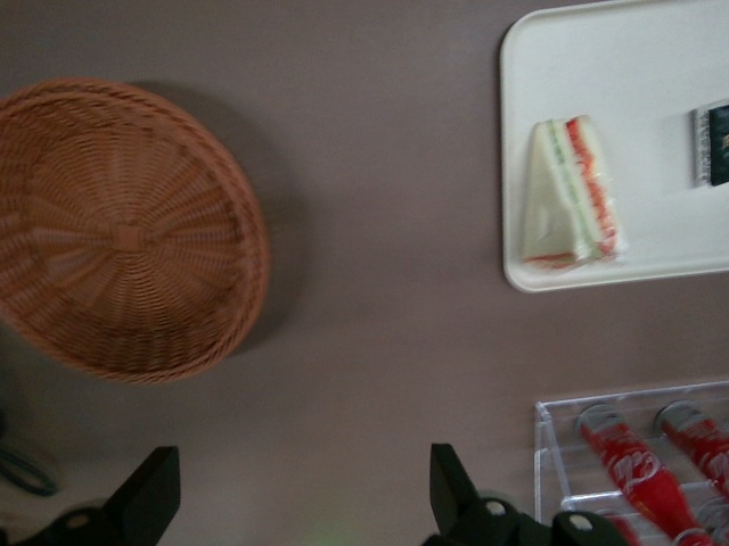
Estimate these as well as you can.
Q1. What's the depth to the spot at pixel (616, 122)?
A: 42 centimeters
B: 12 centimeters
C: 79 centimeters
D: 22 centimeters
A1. A

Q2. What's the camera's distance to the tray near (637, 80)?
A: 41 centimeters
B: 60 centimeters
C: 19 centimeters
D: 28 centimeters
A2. A

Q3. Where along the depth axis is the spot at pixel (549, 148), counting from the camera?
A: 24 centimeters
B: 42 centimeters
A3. B

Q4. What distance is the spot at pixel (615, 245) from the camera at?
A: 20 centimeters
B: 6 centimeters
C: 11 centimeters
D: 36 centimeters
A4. D

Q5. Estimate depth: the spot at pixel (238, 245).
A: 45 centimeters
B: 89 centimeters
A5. A

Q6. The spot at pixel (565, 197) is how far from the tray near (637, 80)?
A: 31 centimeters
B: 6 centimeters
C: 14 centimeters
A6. C

